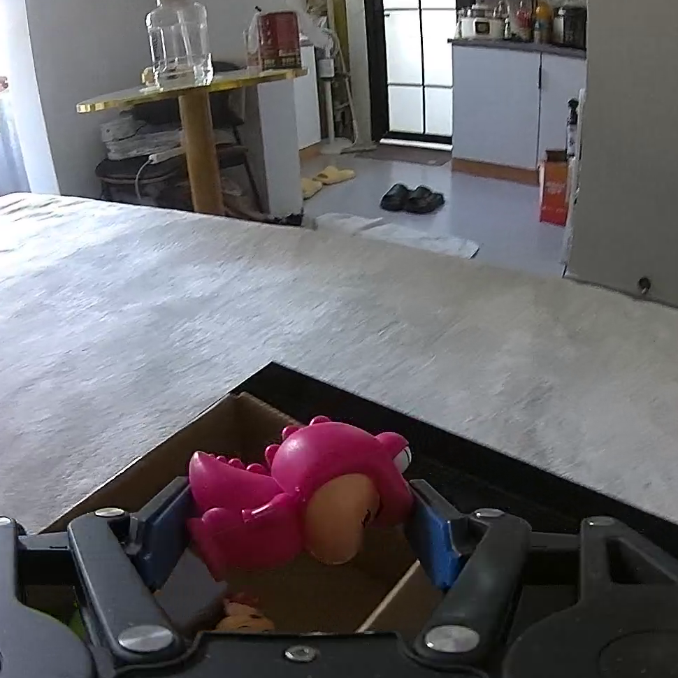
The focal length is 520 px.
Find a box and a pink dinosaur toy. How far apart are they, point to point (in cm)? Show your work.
Box: at (556, 166), depth ≈ 180.6 cm
Pink dinosaur toy: at (334, 478), depth ≈ 11.5 cm
Gap across the image ≈ 129.8 cm
Depth gap = 180.6 - 11.5 = 169.1 cm
Total distance = √(gap across the image² + depth gap²) = √(129.8² + 169.1²) = 213.2 cm
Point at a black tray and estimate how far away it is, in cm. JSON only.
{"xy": [474, 475], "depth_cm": 34.8}
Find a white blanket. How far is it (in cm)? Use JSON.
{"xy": [35, 342], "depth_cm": 58.2}
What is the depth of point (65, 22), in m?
1.353
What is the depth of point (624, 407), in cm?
40.9
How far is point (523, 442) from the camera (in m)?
0.397
